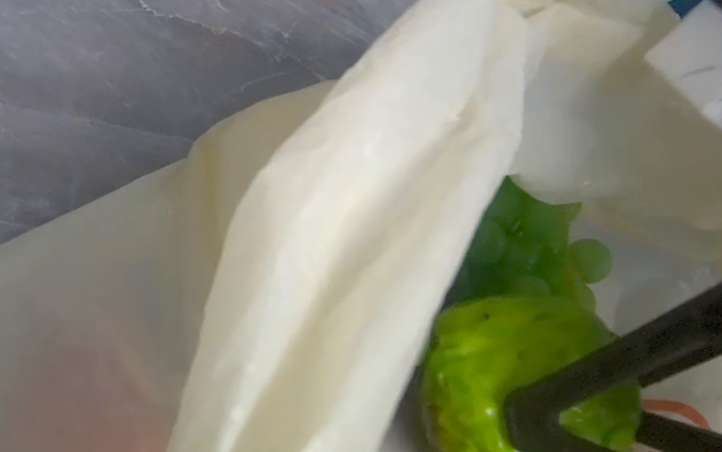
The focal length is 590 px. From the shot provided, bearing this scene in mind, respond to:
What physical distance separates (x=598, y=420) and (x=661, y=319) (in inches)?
1.49

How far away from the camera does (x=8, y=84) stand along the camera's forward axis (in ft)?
0.733

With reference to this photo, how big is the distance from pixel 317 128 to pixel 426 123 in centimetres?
2.2

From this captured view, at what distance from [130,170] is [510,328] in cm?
15.6

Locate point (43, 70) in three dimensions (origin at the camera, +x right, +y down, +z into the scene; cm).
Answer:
(-14.0, -6.5, 23.7)

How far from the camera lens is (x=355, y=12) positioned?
400mm

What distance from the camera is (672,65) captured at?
18.8 cm

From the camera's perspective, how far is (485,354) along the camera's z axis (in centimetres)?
19.8

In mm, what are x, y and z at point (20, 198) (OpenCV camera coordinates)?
(-130, -10, 204)

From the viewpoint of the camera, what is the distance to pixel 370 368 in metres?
0.084

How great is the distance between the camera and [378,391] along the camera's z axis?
8.4cm

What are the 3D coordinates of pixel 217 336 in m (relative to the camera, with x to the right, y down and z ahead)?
(-0.021, 0.015, 0.082)

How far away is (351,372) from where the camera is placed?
8.3 cm

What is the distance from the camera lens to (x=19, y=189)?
0.673ft

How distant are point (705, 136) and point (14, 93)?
248 mm

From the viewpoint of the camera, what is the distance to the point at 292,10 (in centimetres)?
36.4

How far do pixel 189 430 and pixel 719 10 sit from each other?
17.6cm

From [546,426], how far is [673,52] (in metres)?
0.101
